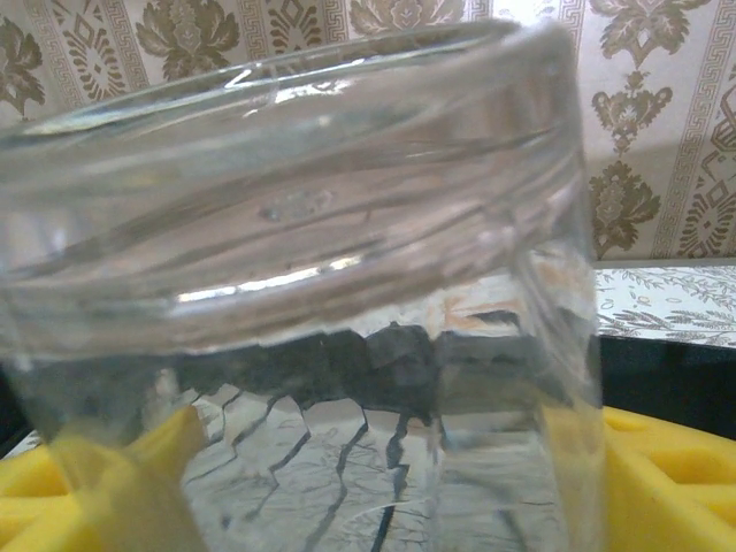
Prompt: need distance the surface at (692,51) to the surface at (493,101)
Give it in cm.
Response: 12.1 cm

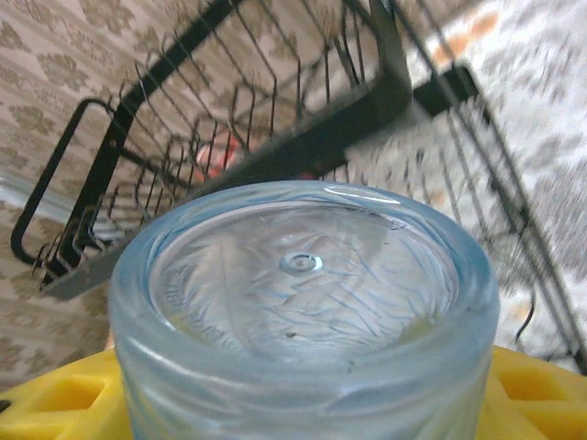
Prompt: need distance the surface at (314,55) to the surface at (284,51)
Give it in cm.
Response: 4.3 cm

